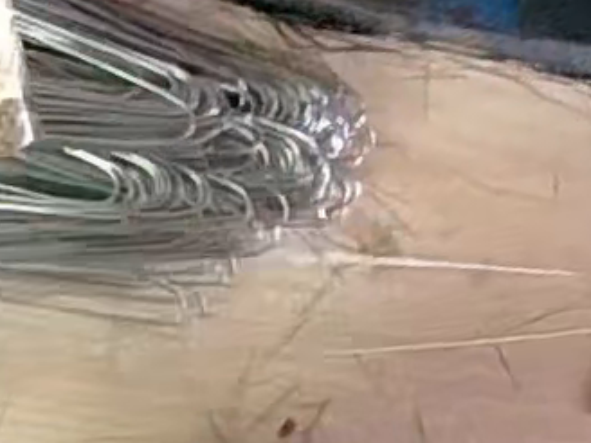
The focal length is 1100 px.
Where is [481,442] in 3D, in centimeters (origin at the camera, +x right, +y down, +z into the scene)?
(6.3, 7.5, 39.0)

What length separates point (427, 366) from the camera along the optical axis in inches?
15.15

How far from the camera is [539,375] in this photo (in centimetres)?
39.2

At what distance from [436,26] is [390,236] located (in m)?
0.073

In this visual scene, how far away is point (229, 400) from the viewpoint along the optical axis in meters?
0.368

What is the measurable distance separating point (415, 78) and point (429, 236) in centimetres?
5.4

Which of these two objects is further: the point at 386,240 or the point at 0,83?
the point at 386,240

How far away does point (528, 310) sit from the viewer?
1.277ft

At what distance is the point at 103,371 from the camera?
13.95 inches

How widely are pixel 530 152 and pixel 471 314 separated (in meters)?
0.060

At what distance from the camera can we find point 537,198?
39.3 centimetres

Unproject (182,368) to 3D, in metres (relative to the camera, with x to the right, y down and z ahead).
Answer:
(-0.037, 0.048, 0.362)

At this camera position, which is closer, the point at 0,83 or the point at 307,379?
the point at 0,83

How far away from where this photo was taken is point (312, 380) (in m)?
0.375

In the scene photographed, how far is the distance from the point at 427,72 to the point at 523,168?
0.048 m

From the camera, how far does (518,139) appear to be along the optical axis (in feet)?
1.292

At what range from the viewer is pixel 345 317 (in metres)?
0.376

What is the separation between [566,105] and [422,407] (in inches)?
4.57

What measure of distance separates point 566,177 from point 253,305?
119mm

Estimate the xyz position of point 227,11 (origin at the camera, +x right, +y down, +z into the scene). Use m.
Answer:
(-0.023, -0.070, 0.367)
